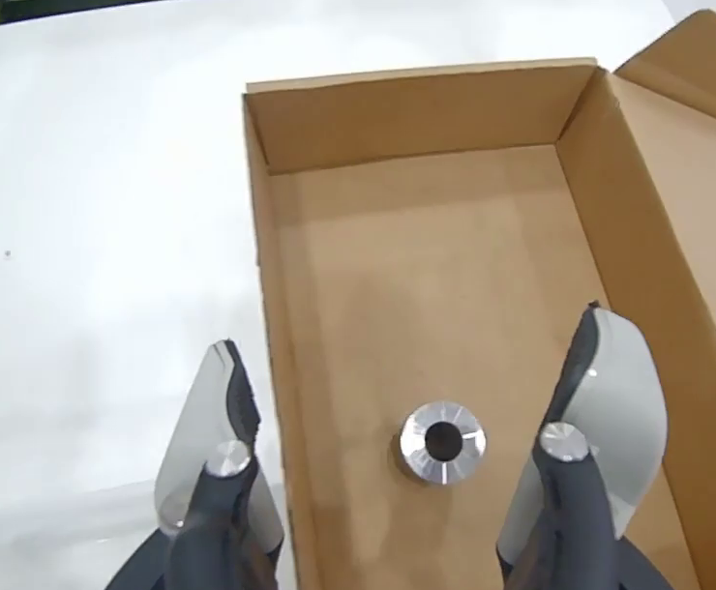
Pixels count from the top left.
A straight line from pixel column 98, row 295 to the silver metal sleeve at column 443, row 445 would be 22 cm long.
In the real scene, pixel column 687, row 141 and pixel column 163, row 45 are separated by 37 cm, point to point.
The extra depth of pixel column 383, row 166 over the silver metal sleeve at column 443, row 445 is 12 cm.
